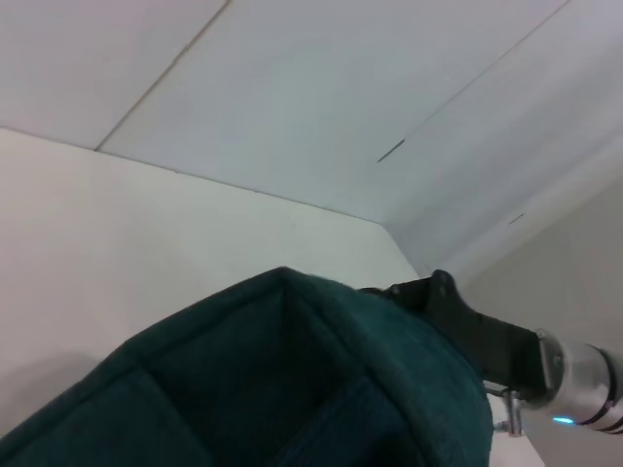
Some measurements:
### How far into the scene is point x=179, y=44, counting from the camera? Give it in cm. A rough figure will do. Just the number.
44

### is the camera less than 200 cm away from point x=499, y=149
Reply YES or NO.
YES

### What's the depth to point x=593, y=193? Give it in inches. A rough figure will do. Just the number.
61

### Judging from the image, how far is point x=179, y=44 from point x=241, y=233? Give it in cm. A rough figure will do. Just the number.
22

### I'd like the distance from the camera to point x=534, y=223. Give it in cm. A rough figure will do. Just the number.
151

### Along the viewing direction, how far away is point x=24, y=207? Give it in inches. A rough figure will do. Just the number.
16

